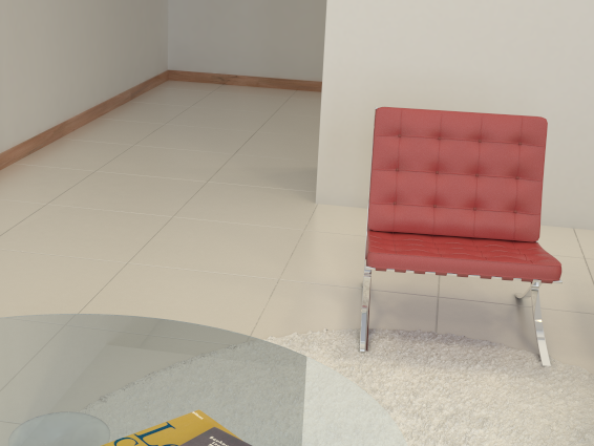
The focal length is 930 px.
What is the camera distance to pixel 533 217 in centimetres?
375

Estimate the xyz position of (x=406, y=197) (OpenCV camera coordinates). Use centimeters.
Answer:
(44, -10, 376)

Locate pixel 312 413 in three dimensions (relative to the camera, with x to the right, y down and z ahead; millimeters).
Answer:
(36, 457, 2241)

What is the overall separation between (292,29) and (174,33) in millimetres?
1109

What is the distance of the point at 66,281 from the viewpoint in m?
3.98

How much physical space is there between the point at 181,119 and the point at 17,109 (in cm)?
165

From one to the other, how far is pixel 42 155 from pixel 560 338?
358cm

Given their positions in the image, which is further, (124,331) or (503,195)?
(503,195)

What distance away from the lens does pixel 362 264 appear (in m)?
4.34

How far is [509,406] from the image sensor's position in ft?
10.2

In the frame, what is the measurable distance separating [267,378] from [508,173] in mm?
1739

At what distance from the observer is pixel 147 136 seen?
6.53 metres

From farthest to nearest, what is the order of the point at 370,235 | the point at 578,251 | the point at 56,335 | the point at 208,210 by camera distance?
the point at 208,210 > the point at 578,251 > the point at 370,235 > the point at 56,335

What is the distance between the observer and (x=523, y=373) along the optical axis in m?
3.36

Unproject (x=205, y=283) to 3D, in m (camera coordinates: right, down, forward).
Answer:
(-0.40, 0.26, 4.03)

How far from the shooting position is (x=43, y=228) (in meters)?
4.61

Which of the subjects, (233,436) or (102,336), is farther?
(102,336)

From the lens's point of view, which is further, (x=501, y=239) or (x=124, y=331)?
(x=501, y=239)

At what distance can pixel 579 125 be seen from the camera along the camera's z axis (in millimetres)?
4844

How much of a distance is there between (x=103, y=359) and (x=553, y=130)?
10.4 feet

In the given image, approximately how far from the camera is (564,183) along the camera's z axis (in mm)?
4951

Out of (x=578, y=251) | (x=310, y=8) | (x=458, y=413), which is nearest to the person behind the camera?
(x=458, y=413)

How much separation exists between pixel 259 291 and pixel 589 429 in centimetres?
152
